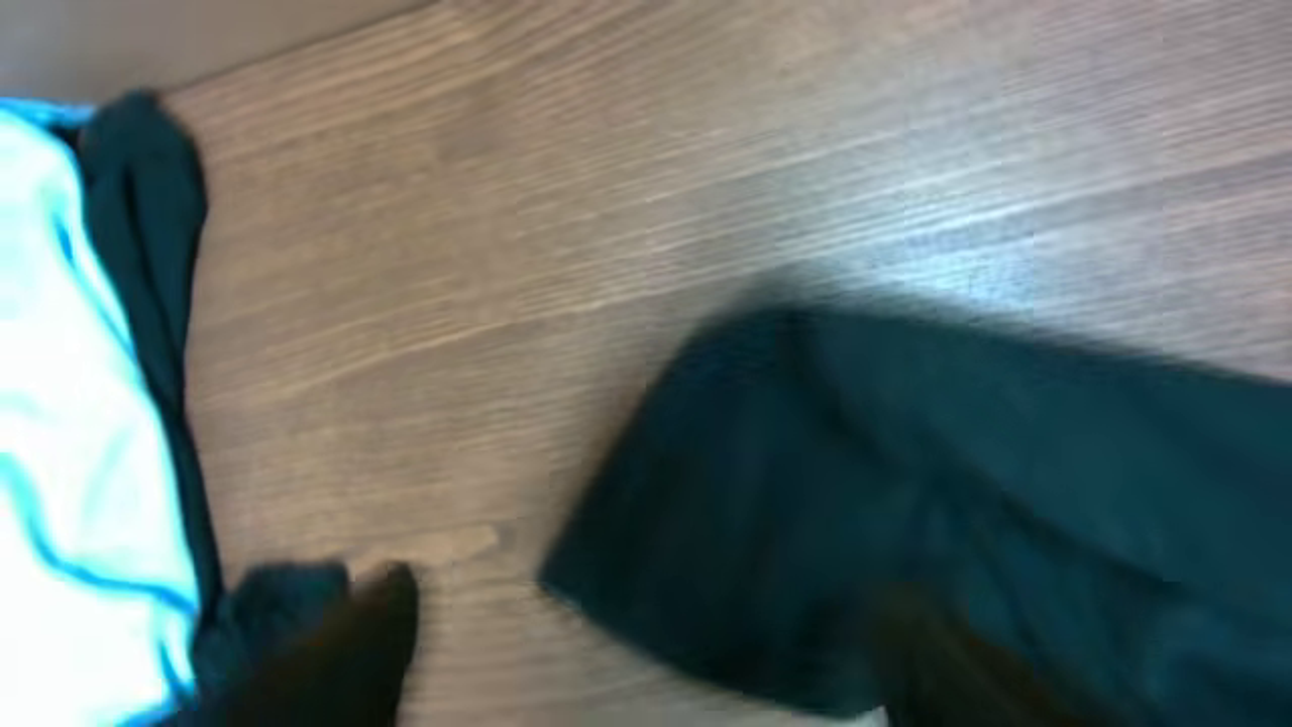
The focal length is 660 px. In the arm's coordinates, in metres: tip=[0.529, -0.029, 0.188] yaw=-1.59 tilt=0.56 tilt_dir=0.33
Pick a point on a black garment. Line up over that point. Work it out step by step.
Black garment: at (863, 455)
Spot straight below the gripper: (738, 472)
Offset right in the image ~ 0.051 m
Offset up in the image ~ 0.009 m
Image right, in the arm's axes = (cos(yaw), sin(yaw)) = (cos(-1.59), sin(-1.59)) = (-0.019, -1.000)
Image up, in the arm's axes = (-sin(yaw), cos(yaw)) = (1.000, -0.019)
Move = offset right * image right + offset up * image up = 0.051 * (-0.019, -1.000) + 0.009 * (1.000, -0.019) = (0.008, -0.051) m
New position = tip + move = (0.529, -0.029) + (0.008, -0.051) = (0.537, -0.080) m
Length of the move = sqrt(0.008**2 + (-0.051)**2) = 0.052 m
Lined up already (within 0.02 m)? 0.052 >= 0.02, so no
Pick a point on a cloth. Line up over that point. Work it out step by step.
Cloth: at (101, 606)
Spot straight below the gripper: (738, 472)
Offset right in the image ~ -0.293 m
Offset up in the image ~ -0.070 m
Image right, in the arm's axes = (cos(yaw), sin(yaw)) = (cos(-1.59), sin(-1.59)) = (-0.019, -1.000)
Image up, in the arm's axes = (-sin(yaw), cos(yaw)) = (1.000, -0.019)
Move = offset right * image right + offset up * image up = -0.293 * (-0.019, -1.000) + (-0.070) * (1.000, -0.019) = (-0.064, 0.294) m
New position = tip + move = (0.529, -0.029) + (-0.064, 0.294) = (0.465, 0.265) m
Length of the move = sqrt((-0.064)**2 + 0.294**2) = 0.301 m
Lined up already (within 0.02 m)? 0.301 >= 0.02, so no
